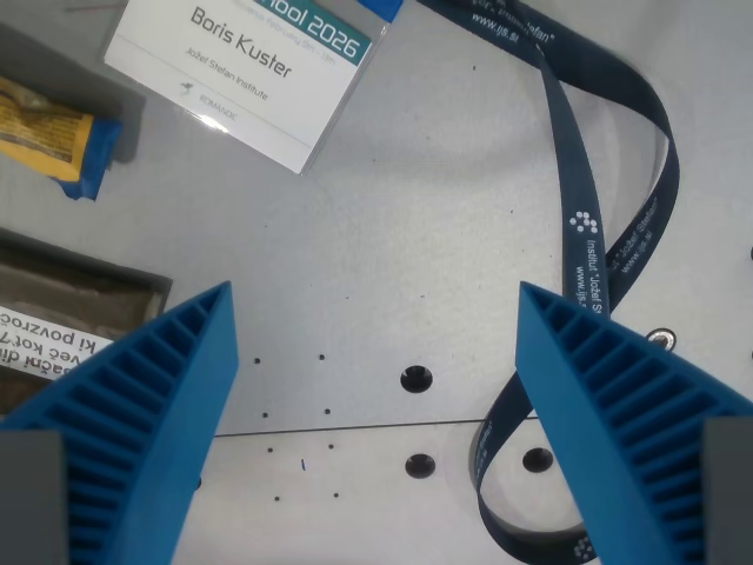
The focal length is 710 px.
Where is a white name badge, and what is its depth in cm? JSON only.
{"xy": [252, 65], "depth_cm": 32.9}
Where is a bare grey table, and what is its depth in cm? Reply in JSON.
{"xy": [412, 224], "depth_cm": 36.2}
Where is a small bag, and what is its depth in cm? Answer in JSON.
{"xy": [74, 144], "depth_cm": 31.6}
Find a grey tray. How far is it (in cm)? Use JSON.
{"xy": [81, 300], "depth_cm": 36.9}
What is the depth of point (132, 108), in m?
0.337
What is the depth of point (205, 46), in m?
0.325
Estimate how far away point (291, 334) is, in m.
0.388
